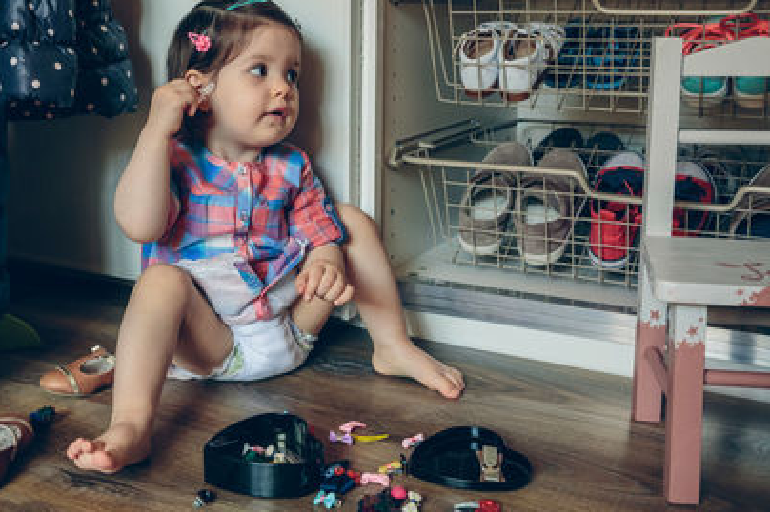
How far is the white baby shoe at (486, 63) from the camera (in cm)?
154.5
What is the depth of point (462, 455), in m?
1.160
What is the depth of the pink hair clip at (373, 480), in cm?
113.0
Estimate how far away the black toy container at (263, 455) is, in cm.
110.8
